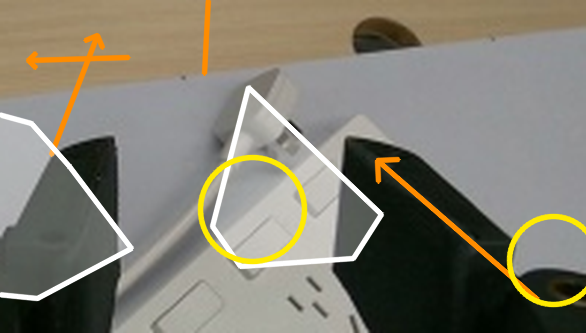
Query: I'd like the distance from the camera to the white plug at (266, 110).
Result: 0.293 m.
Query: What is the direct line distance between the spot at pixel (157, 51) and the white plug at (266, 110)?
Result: 0.097 m.
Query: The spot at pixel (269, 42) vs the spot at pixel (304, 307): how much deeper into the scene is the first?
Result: 0.119 m.
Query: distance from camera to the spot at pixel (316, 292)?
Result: 0.272 m.
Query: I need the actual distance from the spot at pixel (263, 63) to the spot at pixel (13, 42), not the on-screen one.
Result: 0.141 m.
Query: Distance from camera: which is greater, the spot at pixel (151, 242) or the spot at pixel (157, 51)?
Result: The spot at pixel (157, 51).
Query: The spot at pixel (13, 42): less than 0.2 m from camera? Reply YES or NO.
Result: NO.
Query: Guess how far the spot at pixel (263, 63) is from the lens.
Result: 0.377 m.
